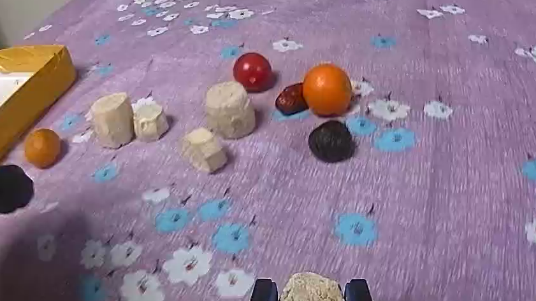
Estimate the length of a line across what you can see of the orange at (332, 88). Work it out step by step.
Actual span ≈ 3.2 cm
Opposite edges: (302, 93), (351, 85)
Apparent span = √((351 - 302)² + (93 - 85)²) = 50 px
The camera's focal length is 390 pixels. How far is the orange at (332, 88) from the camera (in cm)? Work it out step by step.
Distance = focal length × actual span / apparent span = 390 × 3.2 / 50 = 25.0 cm
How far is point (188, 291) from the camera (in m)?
0.185
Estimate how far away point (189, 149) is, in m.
0.232
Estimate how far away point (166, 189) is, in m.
0.233
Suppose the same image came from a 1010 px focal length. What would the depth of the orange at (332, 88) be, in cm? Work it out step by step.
Distance = focal length × actual span / apparent span = 1010 × 3.2 / 50 = 64.6 cm
